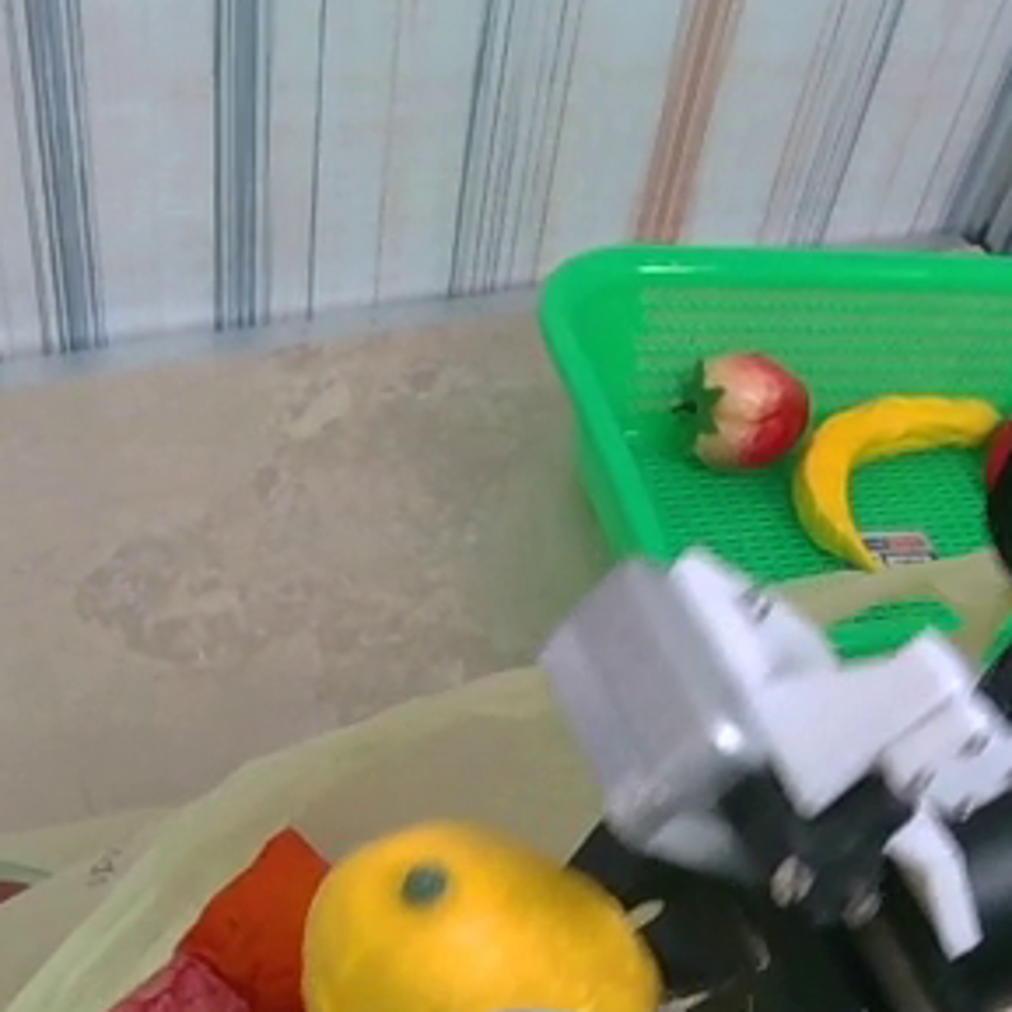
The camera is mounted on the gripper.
With left and right reversed by mistake, which of the curved yellow banana @ (905, 425) or the red fruit @ (751, 400) would be picked as 'the one on the left'?
The curved yellow banana.
Would the curved yellow banana @ (905, 425) be on the right or left hand side of a person looking over the camera's shoulder?
Right.
